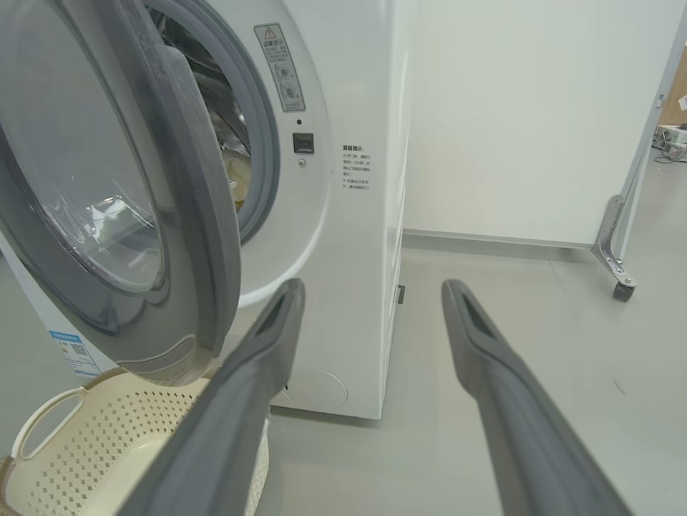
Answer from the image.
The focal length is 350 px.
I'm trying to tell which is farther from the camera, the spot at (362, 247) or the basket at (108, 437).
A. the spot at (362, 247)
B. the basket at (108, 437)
B
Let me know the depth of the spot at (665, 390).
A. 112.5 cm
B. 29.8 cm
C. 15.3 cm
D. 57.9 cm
D
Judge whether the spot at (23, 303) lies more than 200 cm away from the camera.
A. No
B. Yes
A
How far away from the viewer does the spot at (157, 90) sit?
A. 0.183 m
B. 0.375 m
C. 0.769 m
A
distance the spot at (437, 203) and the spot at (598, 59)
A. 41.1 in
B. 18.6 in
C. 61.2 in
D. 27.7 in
B
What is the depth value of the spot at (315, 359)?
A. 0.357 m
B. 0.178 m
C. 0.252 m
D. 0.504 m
D
